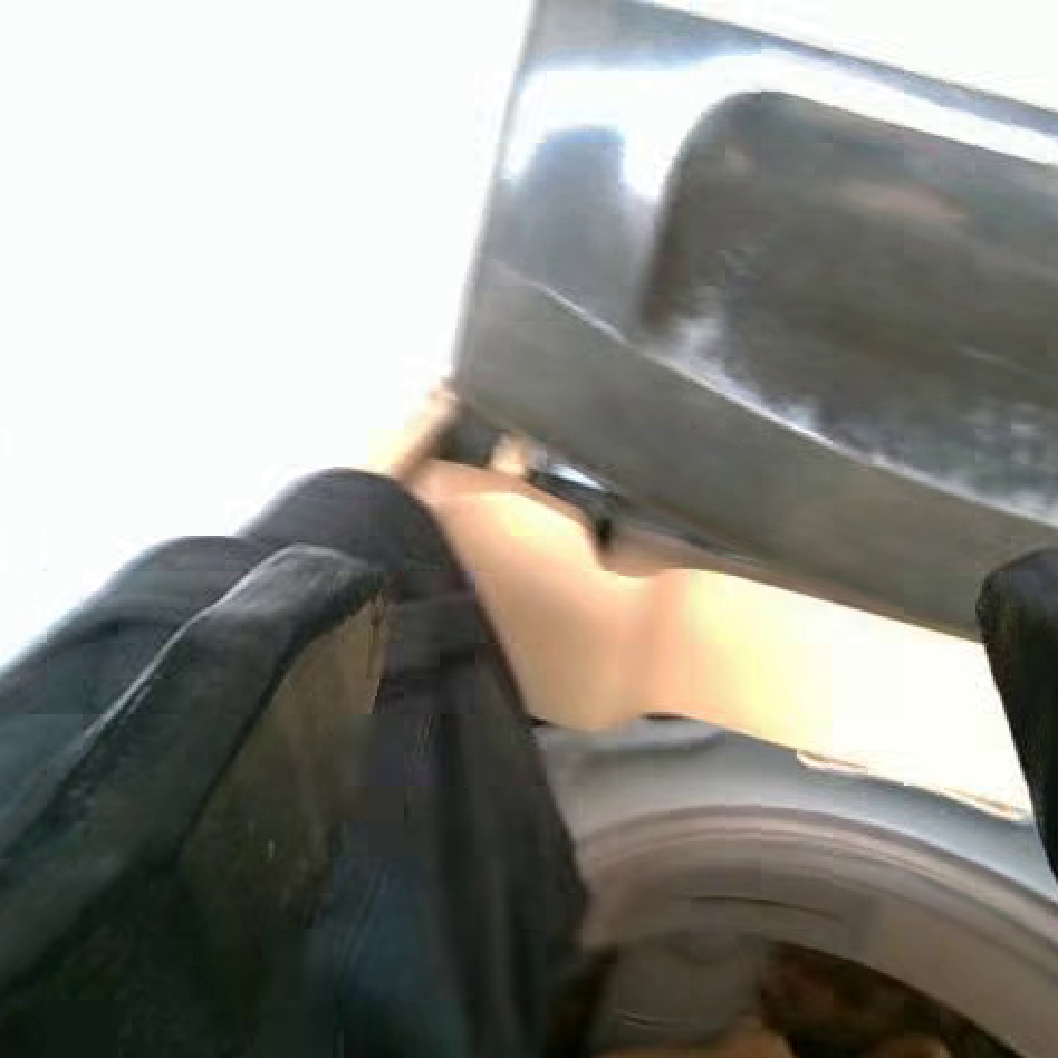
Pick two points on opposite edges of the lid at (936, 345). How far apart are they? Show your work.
True size ≈ 16.6 cm
Opposite edges: (866, 604), (1003, 100)
Size in pixels = sqrt((1003 - 866)^2 + (604 - 100)^2) = 522 px
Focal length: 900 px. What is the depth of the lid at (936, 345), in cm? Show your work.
Distance = focal length * true size / size in pixels = 900 * 16.6 / 522 = 28.6 cm
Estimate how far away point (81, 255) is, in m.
0.470
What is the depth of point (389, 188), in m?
0.443
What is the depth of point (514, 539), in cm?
31.0
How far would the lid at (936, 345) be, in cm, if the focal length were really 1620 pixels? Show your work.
Distance = focal length * true size / size in pixels = 1620 * 16.6 / 522 = 51.5 cm
